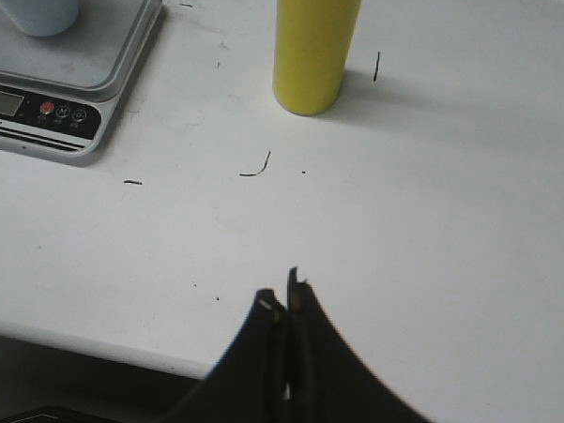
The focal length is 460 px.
Distance of the surface at x=520, y=11 from the lens? approx. 50.6 centimetres
At what distance from the camera does the surface at x=190, y=27 appear? approx. 47.0 centimetres
Judge whether the surface at x=318, y=13 lies more than 21 centimetres away from the camera. yes
Distance of the surface at x=563, y=50 from the lens? approx. 48.7 centimetres
Depth to the surface at x=248, y=355, please. approx. 8.2 centimetres
is the surface at x=121, y=169 closer than 30 centimetres to the camera no
